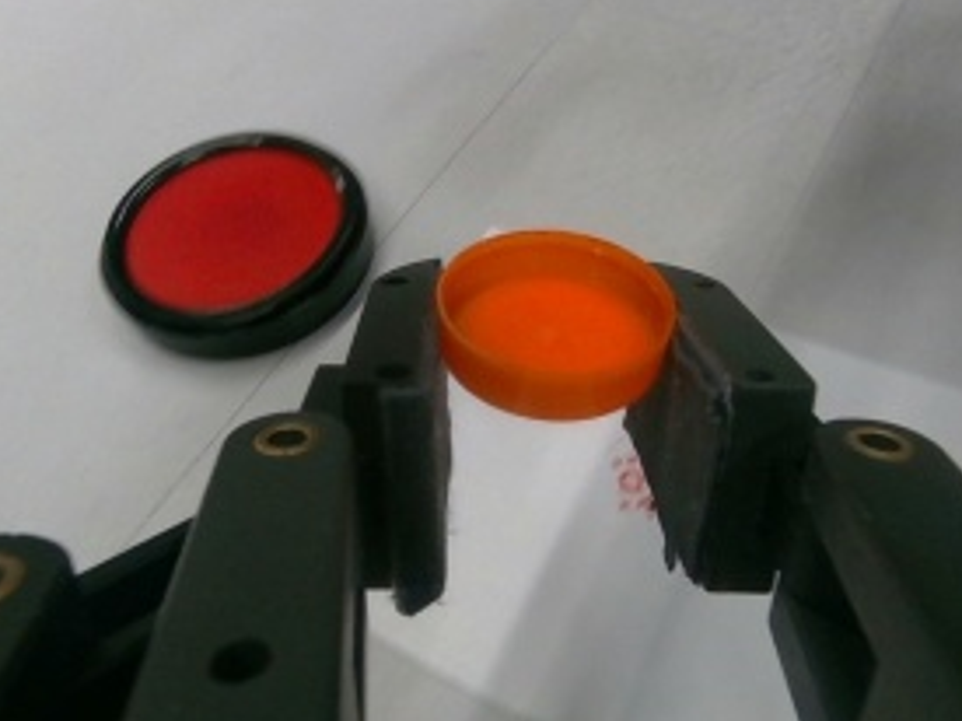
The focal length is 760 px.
Does the shallow orange cap at pixel [533, 337] have a width larger than 1.2 cm? Write 1 for yes and 0 for no.
1

How far into the scene is the shallow orange cap at pixel [533, 337], counting from the camera, in centimeters?
Approximately 7.8 cm.

